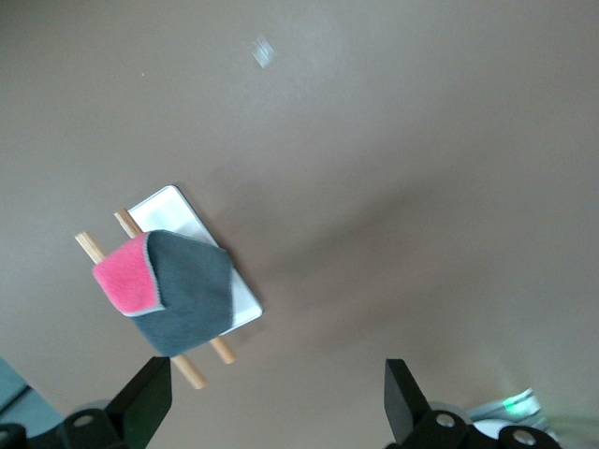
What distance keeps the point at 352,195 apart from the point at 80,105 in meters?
0.394

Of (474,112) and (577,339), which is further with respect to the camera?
(577,339)

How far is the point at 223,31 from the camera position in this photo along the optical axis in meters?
0.448

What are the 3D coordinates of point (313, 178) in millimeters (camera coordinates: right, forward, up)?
(14, 498, 69)

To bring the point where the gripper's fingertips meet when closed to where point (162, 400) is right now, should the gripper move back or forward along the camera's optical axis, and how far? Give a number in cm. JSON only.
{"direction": "back", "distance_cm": 2.1}

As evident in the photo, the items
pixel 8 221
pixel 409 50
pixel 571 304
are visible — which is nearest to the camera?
pixel 409 50

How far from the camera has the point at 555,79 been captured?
434 mm

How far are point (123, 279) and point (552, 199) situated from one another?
0.551m

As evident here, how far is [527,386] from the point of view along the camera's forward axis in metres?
0.574

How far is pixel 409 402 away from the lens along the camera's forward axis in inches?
4.54

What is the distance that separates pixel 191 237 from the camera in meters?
0.536

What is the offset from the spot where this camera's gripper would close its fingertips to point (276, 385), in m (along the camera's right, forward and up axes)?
(-0.034, 0.452, -0.206)

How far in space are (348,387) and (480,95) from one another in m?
0.481

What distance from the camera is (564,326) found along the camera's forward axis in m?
0.536

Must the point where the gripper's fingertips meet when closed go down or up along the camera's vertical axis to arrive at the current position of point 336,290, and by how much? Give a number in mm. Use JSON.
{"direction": "down", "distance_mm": 31}

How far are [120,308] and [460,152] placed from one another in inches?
18.31

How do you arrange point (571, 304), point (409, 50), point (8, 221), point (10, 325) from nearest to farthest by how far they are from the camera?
point (409, 50), point (571, 304), point (8, 221), point (10, 325)

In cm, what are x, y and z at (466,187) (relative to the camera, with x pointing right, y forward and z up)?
(22.0, 48.4, 5.5)

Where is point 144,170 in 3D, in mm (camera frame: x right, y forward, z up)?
(-225, 515, 82)

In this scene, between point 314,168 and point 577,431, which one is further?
point 577,431

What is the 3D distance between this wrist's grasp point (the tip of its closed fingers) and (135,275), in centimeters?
30.7

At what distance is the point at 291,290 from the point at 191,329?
16.4cm

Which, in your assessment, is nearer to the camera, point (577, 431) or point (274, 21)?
point (274, 21)

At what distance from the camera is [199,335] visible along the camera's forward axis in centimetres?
45.6

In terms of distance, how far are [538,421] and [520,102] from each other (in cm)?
50.9

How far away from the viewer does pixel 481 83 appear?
0.442m

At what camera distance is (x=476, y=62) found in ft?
1.428
